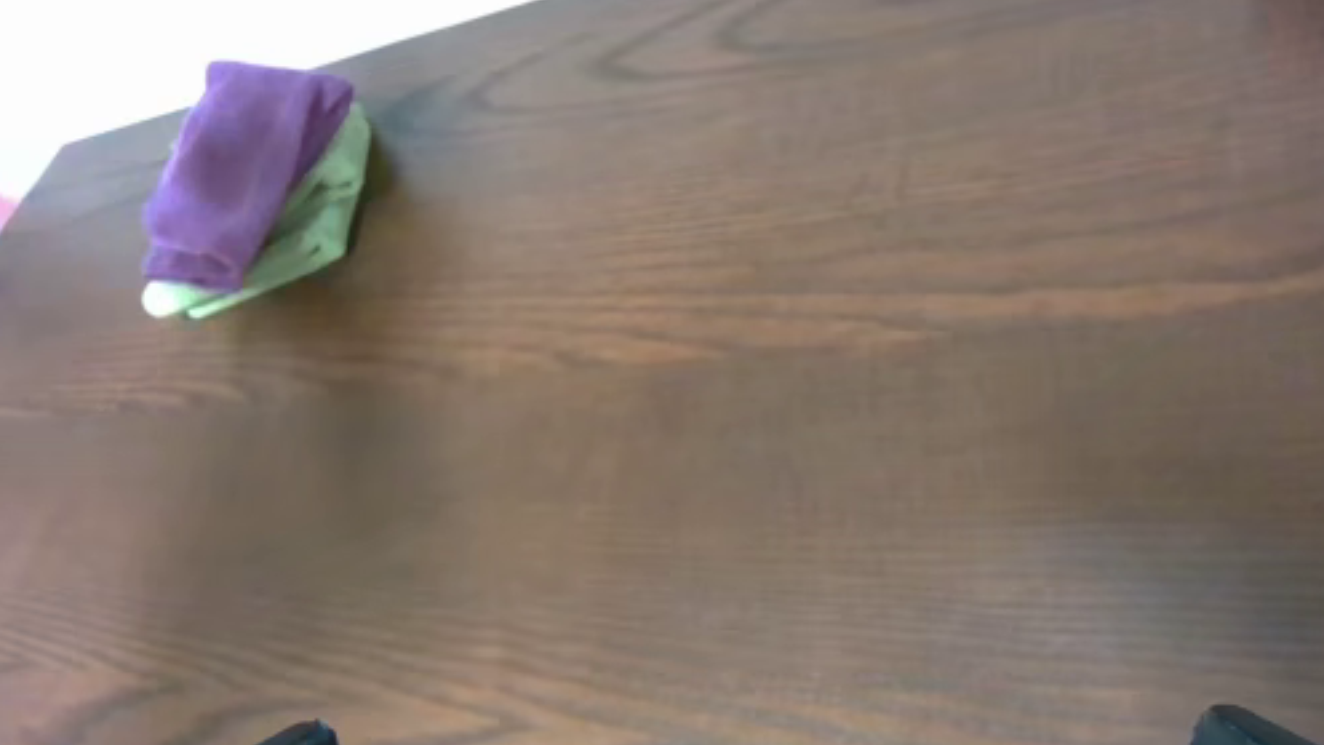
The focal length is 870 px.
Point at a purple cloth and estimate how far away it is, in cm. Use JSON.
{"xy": [265, 118], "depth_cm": 55.0}
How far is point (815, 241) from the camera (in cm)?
42.8
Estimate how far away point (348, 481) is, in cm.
47.9
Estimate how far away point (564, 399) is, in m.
0.44
